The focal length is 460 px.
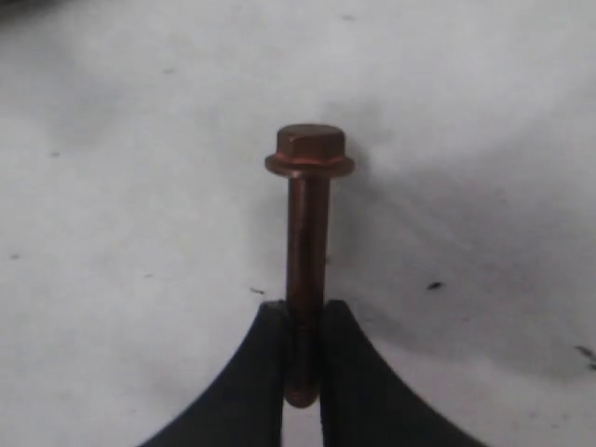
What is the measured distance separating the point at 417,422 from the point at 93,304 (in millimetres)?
117

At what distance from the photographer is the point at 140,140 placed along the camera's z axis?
126 millimetres

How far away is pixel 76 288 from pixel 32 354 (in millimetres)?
37

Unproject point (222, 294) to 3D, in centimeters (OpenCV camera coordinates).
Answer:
(-2.4, 2.7, 13.9)

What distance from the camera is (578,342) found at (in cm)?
12.3

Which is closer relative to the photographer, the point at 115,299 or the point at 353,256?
the point at 353,256

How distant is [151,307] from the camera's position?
14.6 centimetres

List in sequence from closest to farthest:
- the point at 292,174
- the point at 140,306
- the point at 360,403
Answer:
1. the point at 360,403
2. the point at 292,174
3. the point at 140,306

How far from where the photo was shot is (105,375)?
159 millimetres

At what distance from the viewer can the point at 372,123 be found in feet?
0.370

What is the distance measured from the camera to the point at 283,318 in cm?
10.9

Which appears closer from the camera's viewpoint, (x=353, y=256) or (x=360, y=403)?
(x=360, y=403)

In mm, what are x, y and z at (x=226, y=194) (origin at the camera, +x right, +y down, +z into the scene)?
(-21, -3, 127)

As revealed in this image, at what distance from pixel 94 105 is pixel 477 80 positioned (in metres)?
0.098

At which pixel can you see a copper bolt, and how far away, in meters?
(307, 224), 0.107 meters

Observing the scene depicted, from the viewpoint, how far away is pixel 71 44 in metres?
0.120

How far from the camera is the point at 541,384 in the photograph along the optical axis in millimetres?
129

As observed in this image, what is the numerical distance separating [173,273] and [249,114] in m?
0.055
